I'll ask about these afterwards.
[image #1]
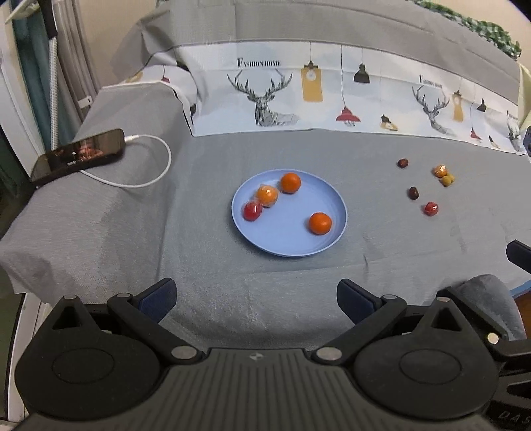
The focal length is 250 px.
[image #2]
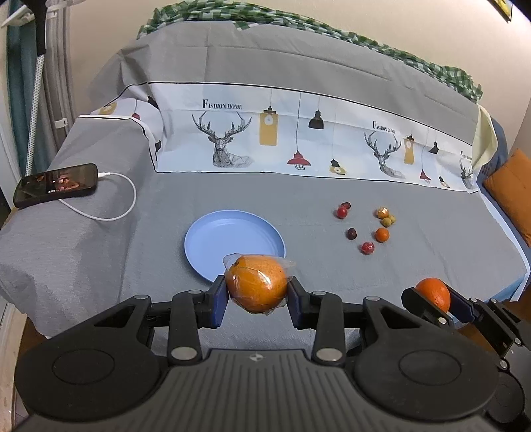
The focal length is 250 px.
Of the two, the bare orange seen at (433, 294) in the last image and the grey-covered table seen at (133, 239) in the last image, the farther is the grey-covered table.
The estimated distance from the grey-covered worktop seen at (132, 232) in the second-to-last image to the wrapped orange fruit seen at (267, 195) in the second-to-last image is 0.233 m.
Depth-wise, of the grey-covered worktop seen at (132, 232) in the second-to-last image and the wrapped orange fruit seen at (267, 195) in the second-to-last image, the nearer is the grey-covered worktop.
